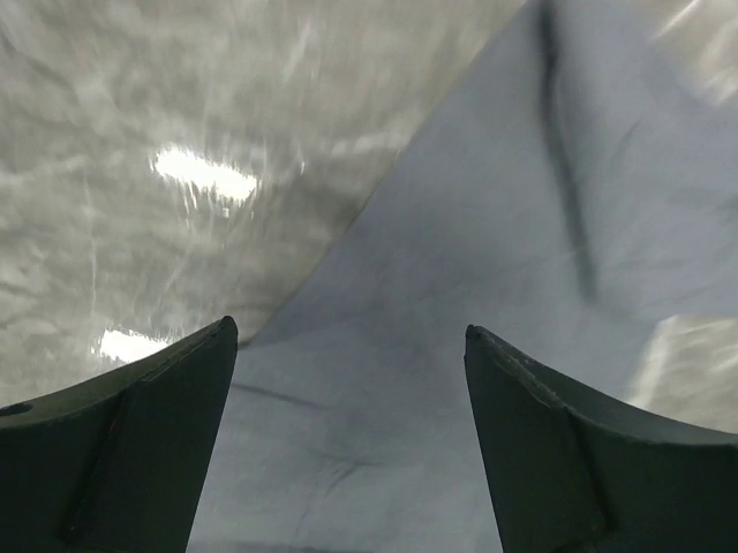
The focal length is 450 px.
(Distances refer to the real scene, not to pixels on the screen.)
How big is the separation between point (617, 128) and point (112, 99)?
237 mm

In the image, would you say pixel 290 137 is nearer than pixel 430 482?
Yes

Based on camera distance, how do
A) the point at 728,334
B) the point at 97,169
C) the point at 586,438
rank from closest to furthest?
1. the point at 586,438
2. the point at 97,169
3. the point at 728,334

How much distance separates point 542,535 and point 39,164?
0.219 m

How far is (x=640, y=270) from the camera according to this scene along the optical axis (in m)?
0.244

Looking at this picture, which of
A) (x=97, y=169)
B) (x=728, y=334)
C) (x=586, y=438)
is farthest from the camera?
(x=728, y=334)

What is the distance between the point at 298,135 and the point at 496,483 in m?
0.159

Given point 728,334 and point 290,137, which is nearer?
point 290,137

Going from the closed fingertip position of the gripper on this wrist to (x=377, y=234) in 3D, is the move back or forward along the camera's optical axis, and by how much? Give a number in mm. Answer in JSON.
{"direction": "forward", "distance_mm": 66}

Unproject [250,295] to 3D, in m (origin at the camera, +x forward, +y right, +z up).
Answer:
(0.209, -0.054, -0.007)

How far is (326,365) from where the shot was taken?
22.2cm

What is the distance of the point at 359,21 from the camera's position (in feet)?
0.649

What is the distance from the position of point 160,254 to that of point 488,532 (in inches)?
9.04

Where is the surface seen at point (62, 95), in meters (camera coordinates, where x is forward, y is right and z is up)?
(0.183, -0.125, 0.076)

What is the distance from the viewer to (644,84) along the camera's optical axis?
0.742 ft

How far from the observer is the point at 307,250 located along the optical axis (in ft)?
0.691

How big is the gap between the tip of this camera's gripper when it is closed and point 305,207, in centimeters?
8.0

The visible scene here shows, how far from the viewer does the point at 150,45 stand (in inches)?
7.30

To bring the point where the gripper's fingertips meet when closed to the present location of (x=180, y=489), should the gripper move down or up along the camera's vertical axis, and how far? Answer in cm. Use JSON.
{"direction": "down", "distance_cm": 3.3}

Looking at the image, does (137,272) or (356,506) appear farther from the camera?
(356,506)

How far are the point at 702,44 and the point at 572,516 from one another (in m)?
0.262

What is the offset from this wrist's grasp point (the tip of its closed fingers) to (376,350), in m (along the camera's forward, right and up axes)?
(0.075, 0.010, -0.018)

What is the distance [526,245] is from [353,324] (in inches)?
3.80

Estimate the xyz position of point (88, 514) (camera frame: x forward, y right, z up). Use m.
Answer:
(0.072, -0.045, -0.038)

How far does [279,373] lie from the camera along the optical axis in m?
0.218

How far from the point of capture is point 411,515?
0.243 metres

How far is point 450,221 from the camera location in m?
0.220
